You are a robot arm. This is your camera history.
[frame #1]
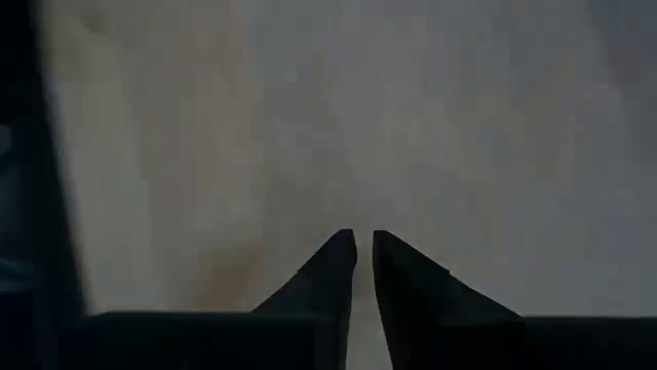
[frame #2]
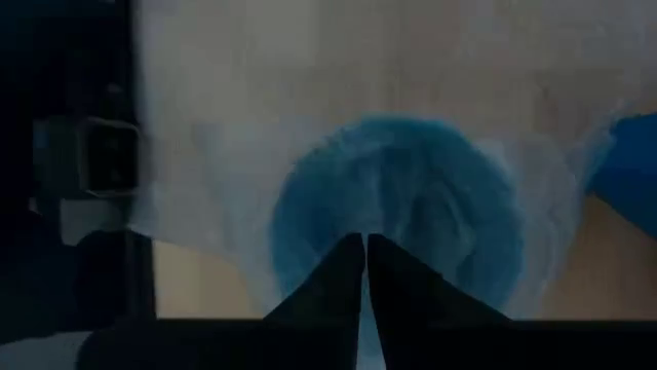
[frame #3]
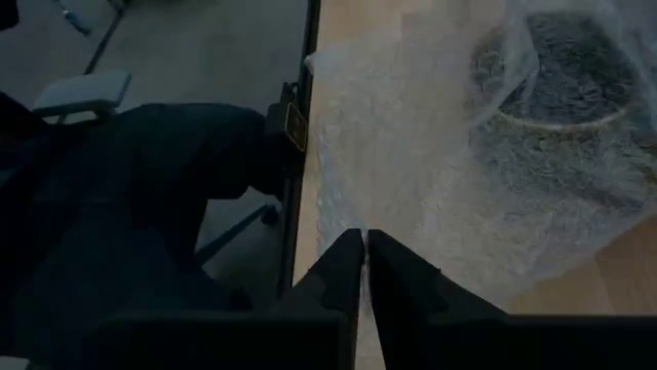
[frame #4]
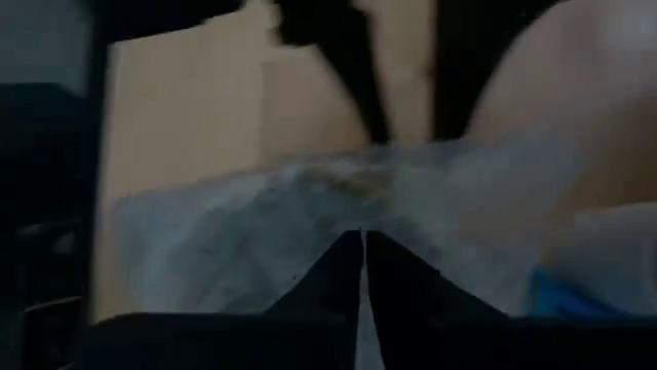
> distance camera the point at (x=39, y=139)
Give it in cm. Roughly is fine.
Approximately 26 cm.
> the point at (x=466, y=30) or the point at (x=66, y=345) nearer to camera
The point at (x=466, y=30).
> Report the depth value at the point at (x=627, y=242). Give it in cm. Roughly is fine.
Approximately 17 cm.
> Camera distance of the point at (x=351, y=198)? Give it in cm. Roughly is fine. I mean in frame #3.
Approximately 34 cm.
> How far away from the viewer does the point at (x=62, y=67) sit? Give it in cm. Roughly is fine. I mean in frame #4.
Approximately 27 cm.
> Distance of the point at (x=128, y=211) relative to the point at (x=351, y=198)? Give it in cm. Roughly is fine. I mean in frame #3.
Approximately 42 cm.
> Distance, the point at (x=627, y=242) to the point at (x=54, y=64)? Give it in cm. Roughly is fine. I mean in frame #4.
Approximately 42 cm.
